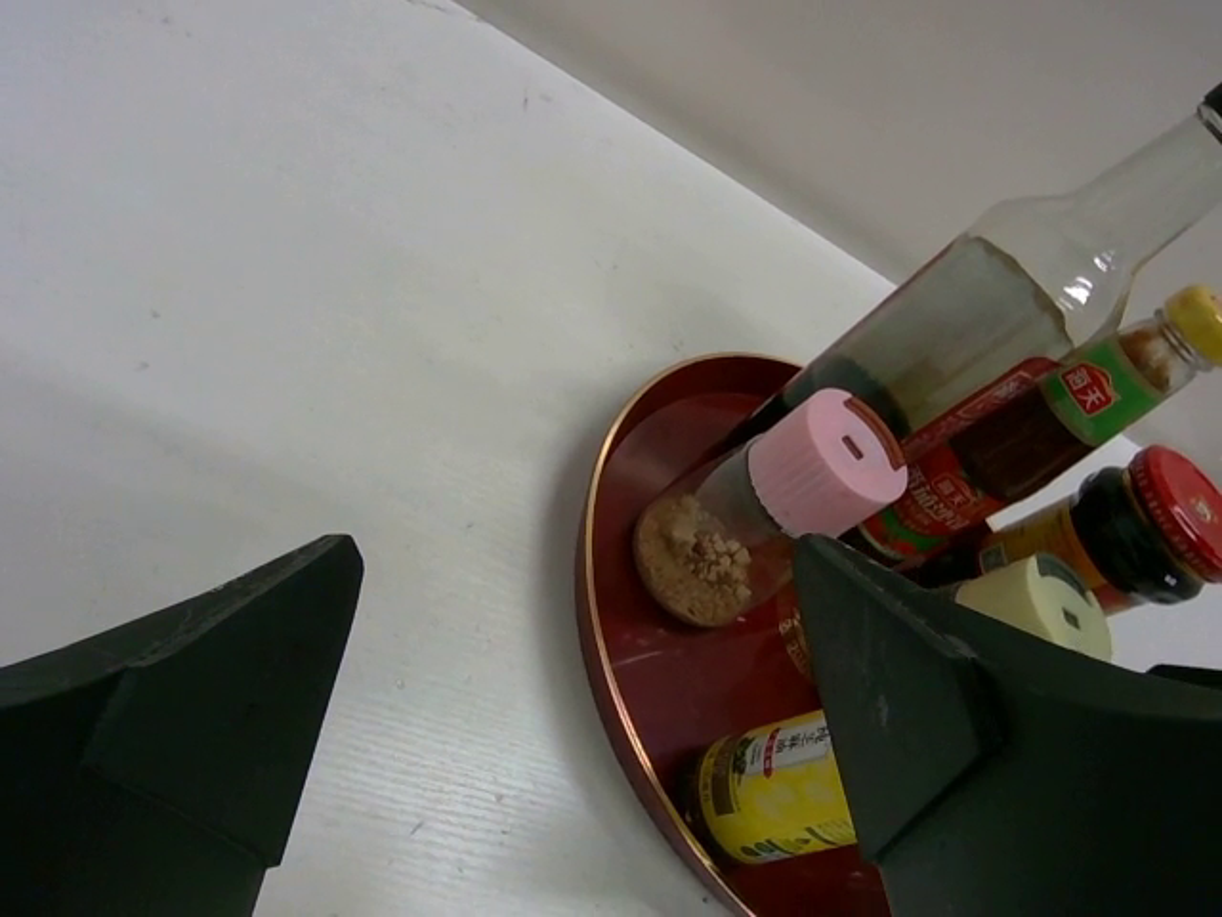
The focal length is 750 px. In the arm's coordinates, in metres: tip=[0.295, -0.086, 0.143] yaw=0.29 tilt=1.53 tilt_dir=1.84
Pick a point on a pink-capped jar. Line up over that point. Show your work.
Pink-capped jar: at (821, 459)
Going straight down, the gripper lands at: (375, 730)
Offset right in the image: about 0.102 m
Offset up in the image: about 0.074 m
Image right, in the arm's axes = (cos(yaw), sin(yaw)) = (cos(0.29), sin(0.29)) = (0.958, 0.286)
Image up, in the arm's axes = (-sin(yaw), cos(yaw)) = (-0.286, 0.958)
Move = offset right * image right + offset up * image up = 0.102 * (0.958, 0.286) + 0.074 * (-0.286, 0.958) = (0.077, 0.100) m
Goal = tip + move = (0.295, -0.086) + (0.077, 0.100) = (0.372, 0.014) m
Length of the move = sqrt(0.077^2 + 0.100^2) = 0.126 m
Already lined up (within 0.02 m)? 0.126 >= 0.02, so no
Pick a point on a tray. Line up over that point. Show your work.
Tray: at (707, 679)
Going straight down, the gripper lands at: (375, 730)
Offset right in the image: about 0.132 m
Offset up in the image: about 0.040 m
Image right, in the arm's axes = (cos(yaw), sin(yaw)) = (cos(0.29), sin(0.29)) = (0.958, 0.286)
Image up, in the arm's axes = (-sin(yaw), cos(yaw)) = (-0.286, 0.958)
Move = offset right * image right + offset up * image up = 0.132 * (0.958, 0.286) + 0.040 * (-0.286, 0.958) = (0.115, 0.076) m
Goal = tip + move = (0.295, -0.086) + (0.115, 0.076) = (0.410, -0.010) m
Length of the move = sqrt(0.115^2 + 0.076^2) = 0.138 m
Already lined up (within 0.02 m)? 0.138 >= 0.02, so no
